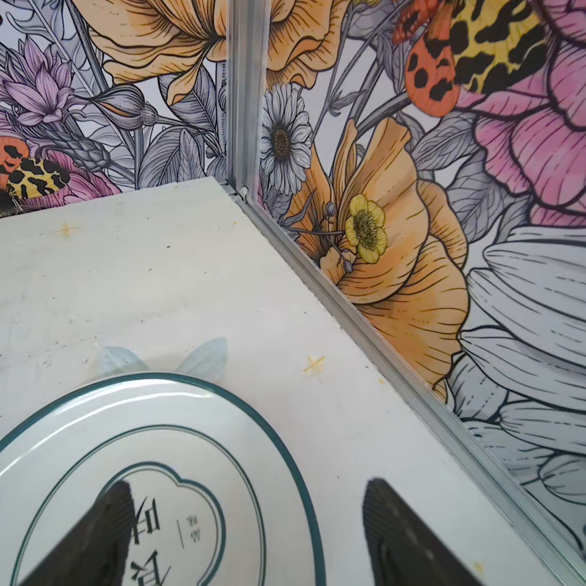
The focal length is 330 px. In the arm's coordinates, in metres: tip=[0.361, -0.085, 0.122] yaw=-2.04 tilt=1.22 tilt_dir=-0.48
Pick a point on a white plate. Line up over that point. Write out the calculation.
White plate: pixel (158, 430)
Going straight down, the gripper lands at: (238, 554)
Error right in the image ~ -0.050 m
Error up in the image ~ 0.058 m
Image right, in the arm's axes = (cos(yaw), sin(yaw)) = (cos(-2.04), sin(-2.04)) = (-0.452, -0.892)
Image up, in the arm's axes = (-sin(yaw), cos(yaw)) = (0.892, -0.452)
Move = error right * image right + error up * image up = -0.050 * (-0.452, -0.892) + 0.058 * (0.892, -0.452) = (0.074, 0.018) m
Target = tip + move = (0.361, -0.085) + (0.074, 0.018) = (0.435, -0.067) m
Length of the move = sqrt(0.074**2 + 0.018**2) = 0.076 m
Already lined up (within 0.02 m)? 0.076 >= 0.02, so no
